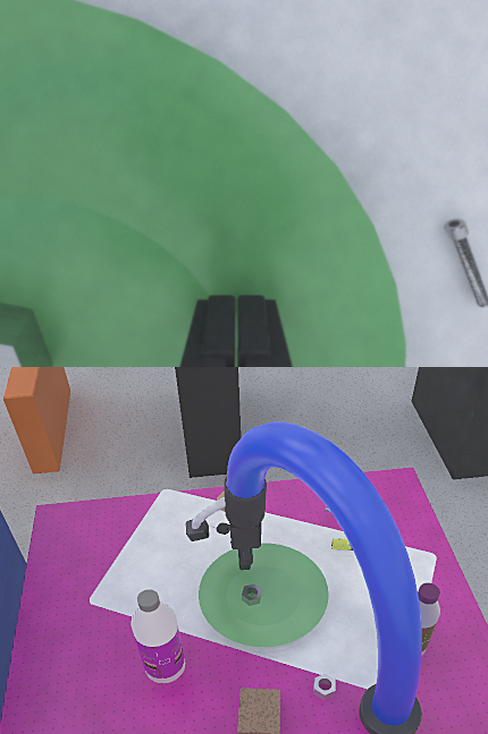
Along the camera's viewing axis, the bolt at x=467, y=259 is 14.3 cm out.
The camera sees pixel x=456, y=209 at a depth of 14.4 cm.
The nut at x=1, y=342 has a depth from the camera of 11.0 cm.
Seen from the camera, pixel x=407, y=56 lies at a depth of 12.8 cm.
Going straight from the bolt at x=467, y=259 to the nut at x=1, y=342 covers 13.0 cm.
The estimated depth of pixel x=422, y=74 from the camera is 13.0 cm.
